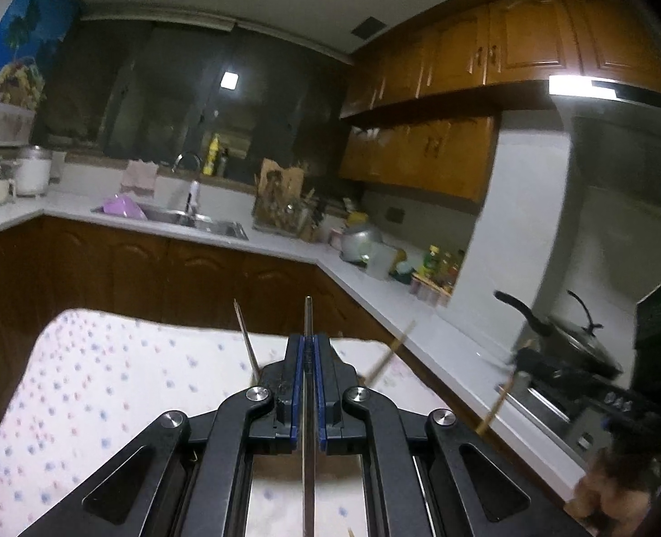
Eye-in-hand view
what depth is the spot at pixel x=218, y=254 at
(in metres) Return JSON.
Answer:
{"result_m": 1.2}
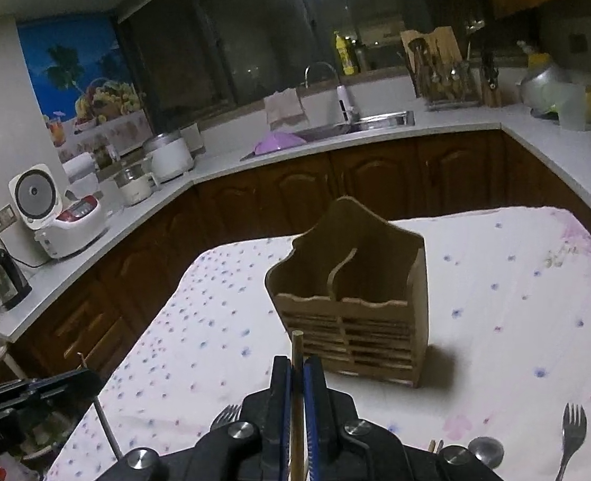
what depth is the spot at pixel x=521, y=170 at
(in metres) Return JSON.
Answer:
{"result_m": 0.9}
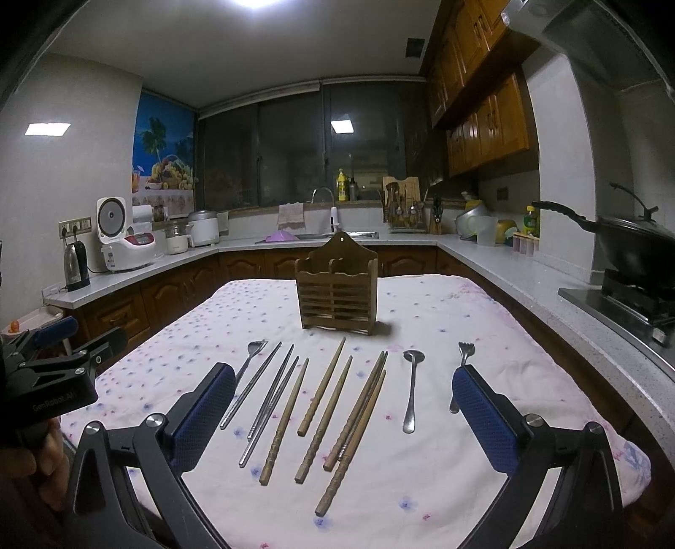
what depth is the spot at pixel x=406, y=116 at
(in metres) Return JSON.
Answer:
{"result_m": 1.8}
